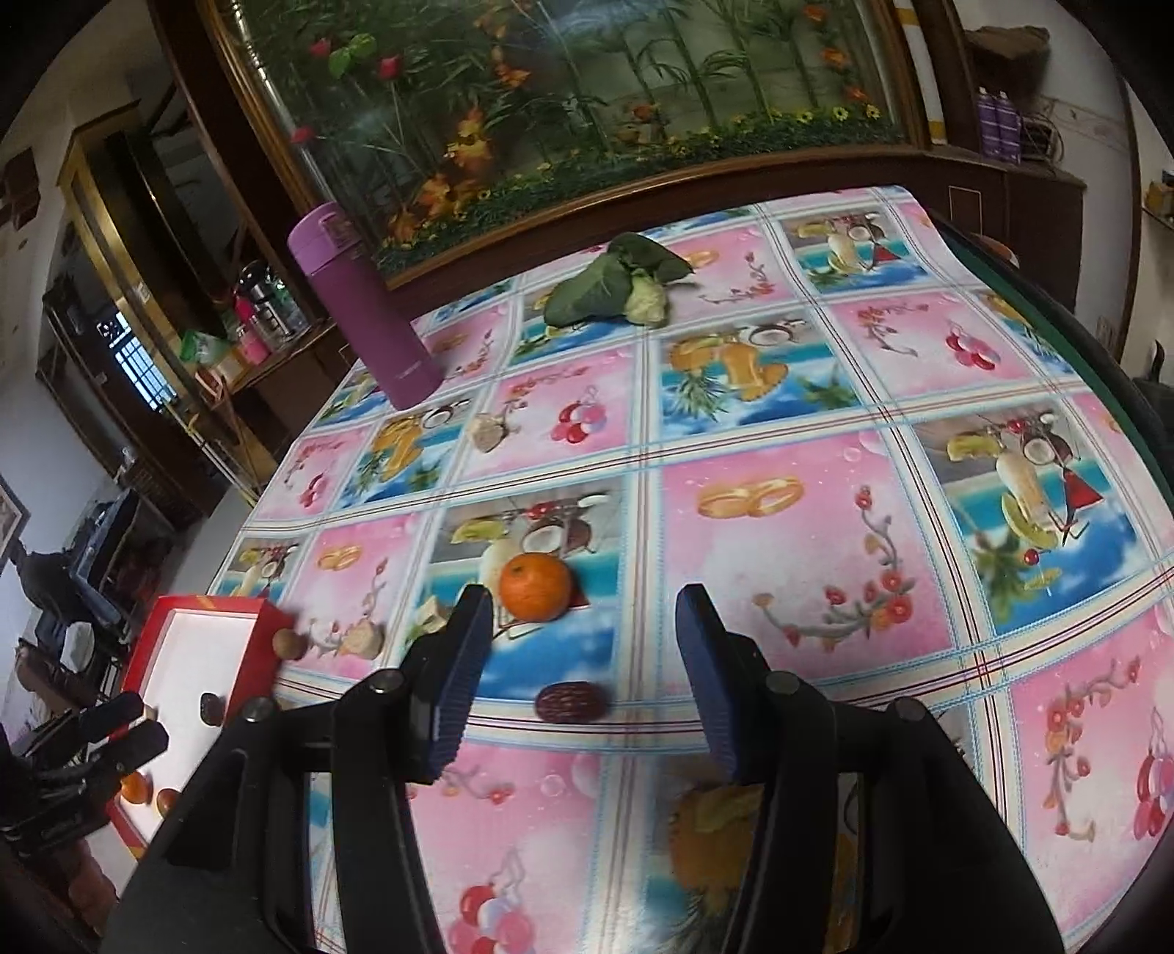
- Which is longer when measured in real life, the purple flask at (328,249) or the orange at (536,584)? Answer in JSON.
- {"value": "purple flask"}
- On screen, must the purple flask move down or up to reach the orange at (536,584)? Answer in JSON.
- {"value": "down"}
- to bring the dark wrinkled fruit at (569,704) to the red-rimmed white tray at (234,627), closer to camera or farther from camera? Answer in JSON.
- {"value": "farther"}
- Is the red-rimmed white tray at (234,627) on the right-hand or left-hand side of the orange at (536,584) in this picture? Answer in JSON.
- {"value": "left"}
- Tell me whether the purple flask has to head closer to the camera or farther from the camera to reach the orange at (536,584). Answer in JSON.
- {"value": "closer"}
- The red-rimmed white tray at (234,627): which way does the dark wrinkled fruit at (569,704) have to move to get there, right or left? Answer in JSON.
- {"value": "left"}
- To get to the purple flask, what vertical direction in the photo does the dark wrinkled fruit at (569,704) need to move in? Answer in JSON.
- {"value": "up"}
